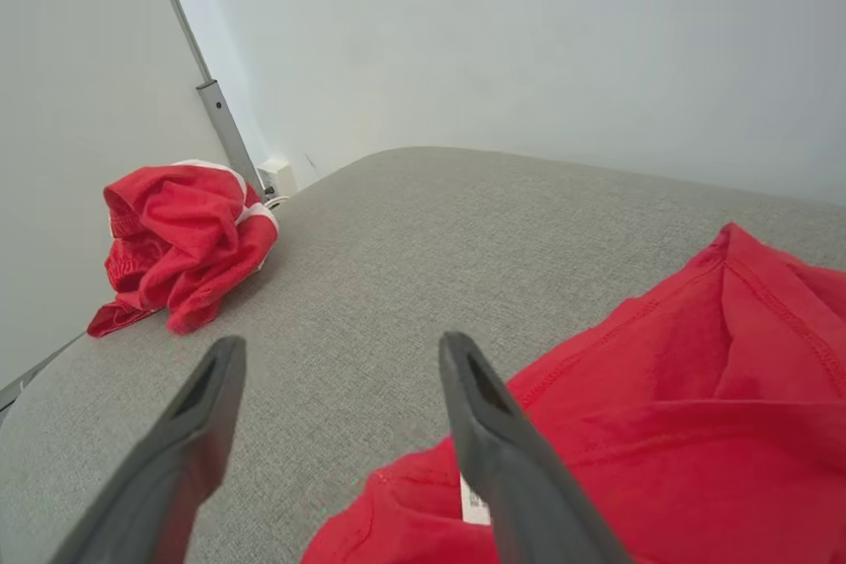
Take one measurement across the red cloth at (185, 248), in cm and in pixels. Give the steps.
Physical size ~ 12.4 cm
Opposite edges: (176, 332), (196, 161)
Size in the image = sqrt((196 - 176)**2 + (332 - 161)**2) = 172 px
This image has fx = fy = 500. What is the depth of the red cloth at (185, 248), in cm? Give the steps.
Depth = focal length * physical size / size in the image = 500 * 12.4 / 172 = 36.0 cm
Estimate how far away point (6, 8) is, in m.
0.726
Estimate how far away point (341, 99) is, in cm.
80.0
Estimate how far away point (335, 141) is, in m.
0.881
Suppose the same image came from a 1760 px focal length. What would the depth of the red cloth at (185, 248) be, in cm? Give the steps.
Depth = focal length * physical size / size in the image = 1760 * 12.4 / 172 = 126.9 cm
